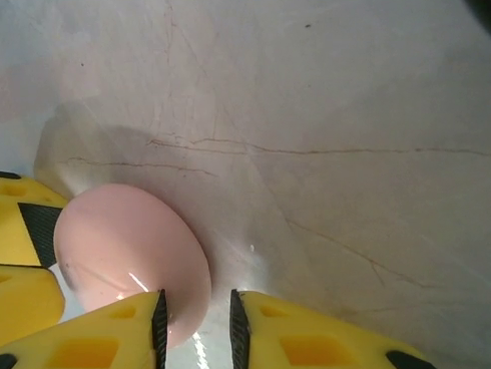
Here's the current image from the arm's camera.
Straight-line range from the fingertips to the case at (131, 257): 0.02m.
